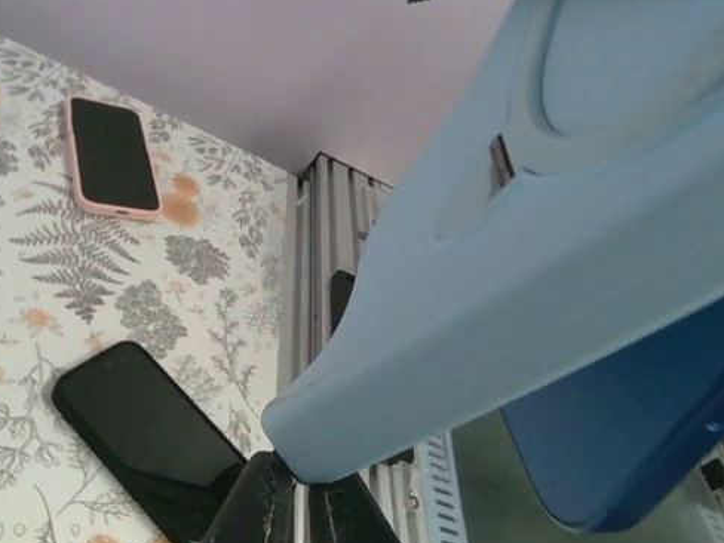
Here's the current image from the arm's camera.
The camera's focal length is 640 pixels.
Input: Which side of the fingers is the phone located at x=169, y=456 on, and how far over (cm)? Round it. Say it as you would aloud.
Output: eight centimetres to the left
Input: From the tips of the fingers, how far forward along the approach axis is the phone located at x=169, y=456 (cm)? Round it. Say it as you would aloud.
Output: twenty-five centimetres
